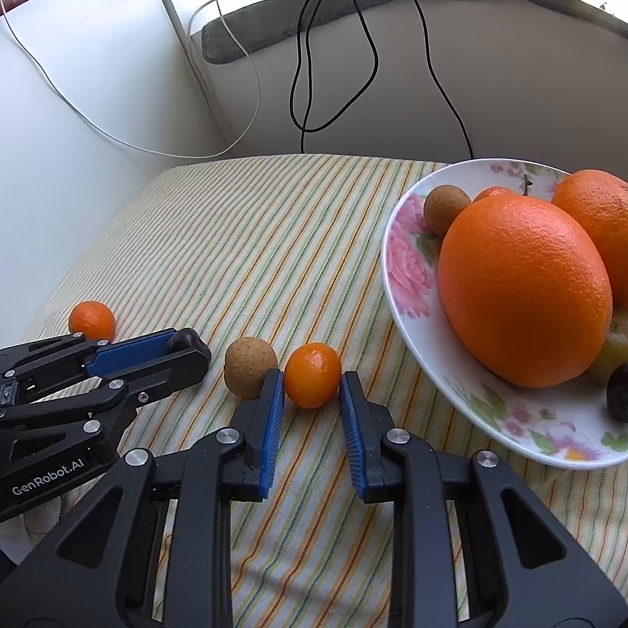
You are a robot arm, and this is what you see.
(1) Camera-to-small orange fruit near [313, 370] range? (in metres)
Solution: 0.115 metres.
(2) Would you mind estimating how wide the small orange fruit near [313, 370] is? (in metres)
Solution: Roughly 0.023 metres.
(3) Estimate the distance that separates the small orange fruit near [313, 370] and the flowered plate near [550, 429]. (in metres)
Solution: The distance is about 0.093 metres.
